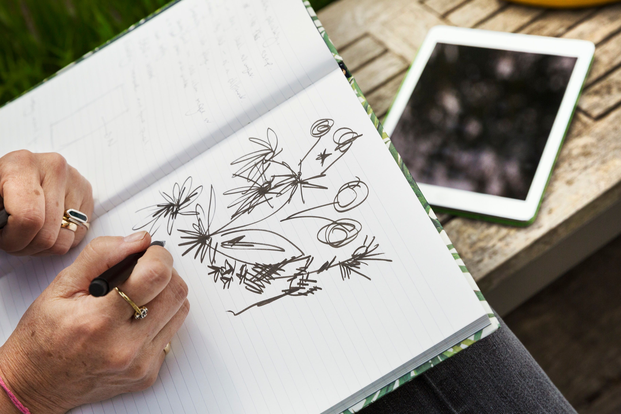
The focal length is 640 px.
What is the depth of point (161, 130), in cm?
48.2
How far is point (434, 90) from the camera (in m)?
0.60
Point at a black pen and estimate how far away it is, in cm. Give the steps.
Location: (116, 274)
Edge pixels: (90, 293), (164, 241)
Size in pixels = √((164 - 90)² + (293 - 241)²) = 90 px
Real size ≈ 5.5 cm
Depth = focal length × real size / size in pixels = 640 × 5.5 / 90 = 39.1 cm
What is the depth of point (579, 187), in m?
0.54
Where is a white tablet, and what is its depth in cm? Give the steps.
Location: (487, 119)
Edge pixels: (430, 203), (541, 37)
Size in pixels = √((541 - 430)² + (203 - 37)²) = 200 px
Real size ≈ 17.9 cm
Depth = focal length × real size / size in pixels = 640 × 17.9 / 200 = 57.3 cm
